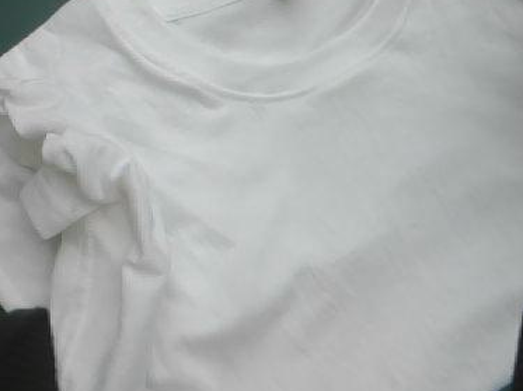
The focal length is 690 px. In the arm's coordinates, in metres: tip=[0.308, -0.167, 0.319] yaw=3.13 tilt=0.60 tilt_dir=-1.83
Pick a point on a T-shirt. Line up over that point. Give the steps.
T-shirt: at (285, 181)
Going straight down, the gripper lands at: (215, 337)
Gap right in the image ≈ 0.038 m
Gap up in the image ≈ 0.078 m
Image right, in the arm's axes = (cos(yaw), sin(yaw)) = (cos(3.13), sin(3.13)) = (-1.000, 0.012)
Image up, in the arm's axes = (-sin(yaw), cos(yaw)) = (-0.012, -1.000)
Move = gap right × image right + gap up × image up = 0.038 × (-1.000, 0.012) + 0.078 × (-0.012, -1.000) = (-0.039, -0.078) m
Goal = tip + move = (0.308, -0.167) + (-0.039, -0.078) = (0.269, -0.245) m
Length of the move = √((-0.039)² + (-0.078)²) = 0.087 m
Lined up before the move (within 0.02 m)? 0.087 ≥ 0.02, so no
